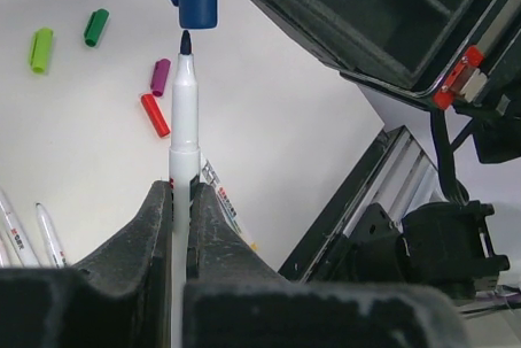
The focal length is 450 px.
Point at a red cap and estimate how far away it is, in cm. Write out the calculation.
Location: (147, 99)
Edge pixels: (145, 94), (166, 136)
Apparent size = √((166 - 145)² + (136 - 94)²) = 47 px
Actual size ≈ 4.4 cm
Distance from the camera = focal length · actual size / apparent size = 450 · 4.4 / 47 = 42.1 cm
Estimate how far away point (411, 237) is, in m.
0.420
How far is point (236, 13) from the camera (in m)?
0.561
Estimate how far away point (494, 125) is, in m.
0.211
